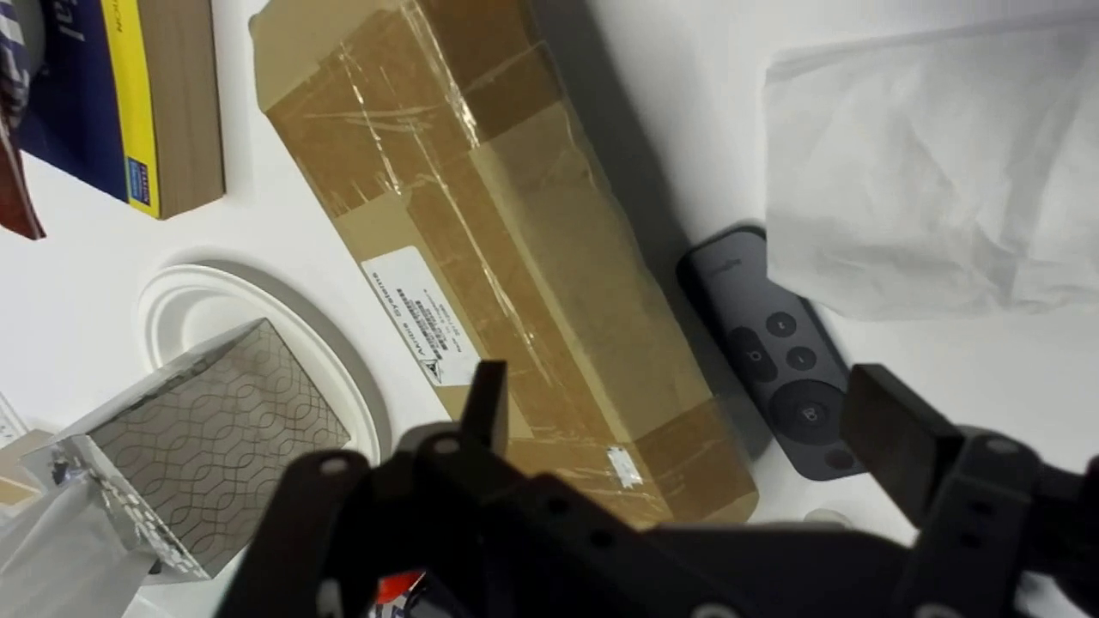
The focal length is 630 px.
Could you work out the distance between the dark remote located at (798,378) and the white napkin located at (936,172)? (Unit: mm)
109 millimeters.
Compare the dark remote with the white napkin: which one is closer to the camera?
The white napkin.
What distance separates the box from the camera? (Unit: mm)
246 millimeters.
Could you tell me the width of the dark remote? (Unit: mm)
48 millimeters.
